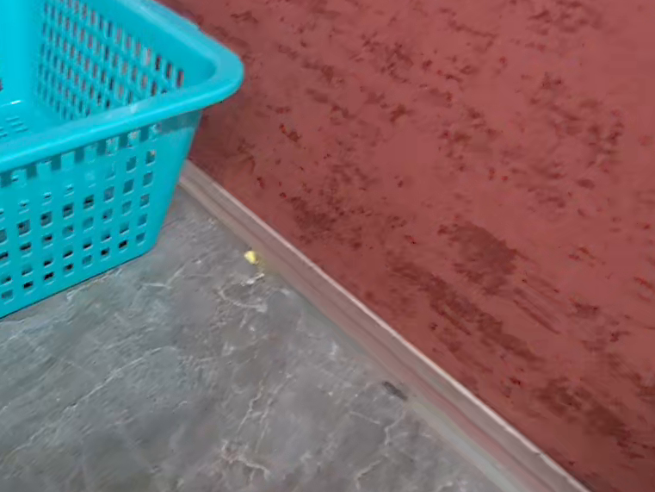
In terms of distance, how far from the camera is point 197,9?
1.362 ft

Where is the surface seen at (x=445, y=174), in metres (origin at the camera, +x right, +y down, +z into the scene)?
(0.055, -0.034, 0.319)

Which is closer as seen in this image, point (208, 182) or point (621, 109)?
point (621, 109)

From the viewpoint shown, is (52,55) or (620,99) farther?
(52,55)

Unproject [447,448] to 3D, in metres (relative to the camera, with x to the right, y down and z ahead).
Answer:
(0.047, 0.081, 0.266)

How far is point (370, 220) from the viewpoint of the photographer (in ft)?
1.207

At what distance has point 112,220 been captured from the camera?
270 millimetres

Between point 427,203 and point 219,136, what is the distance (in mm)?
185

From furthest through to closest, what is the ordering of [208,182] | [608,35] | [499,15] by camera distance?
[208,182] → [499,15] → [608,35]

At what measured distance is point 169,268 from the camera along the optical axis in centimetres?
31.3

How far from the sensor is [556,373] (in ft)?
1.041

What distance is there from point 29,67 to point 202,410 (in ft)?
0.957

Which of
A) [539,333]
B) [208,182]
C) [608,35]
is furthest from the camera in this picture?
[208,182]

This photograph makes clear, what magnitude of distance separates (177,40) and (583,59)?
175 mm

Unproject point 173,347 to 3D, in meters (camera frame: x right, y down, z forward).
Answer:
(-0.076, 0.046, 0.272)

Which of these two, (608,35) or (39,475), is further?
(608,35)

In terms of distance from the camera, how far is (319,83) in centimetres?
35.7

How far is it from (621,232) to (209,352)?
0.592 ft

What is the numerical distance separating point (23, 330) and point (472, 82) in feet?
0.791

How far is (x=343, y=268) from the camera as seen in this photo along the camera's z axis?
1.311 ft

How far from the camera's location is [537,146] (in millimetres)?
284

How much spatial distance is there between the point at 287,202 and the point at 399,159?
104 millimetres

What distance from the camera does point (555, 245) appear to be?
11.58 inches
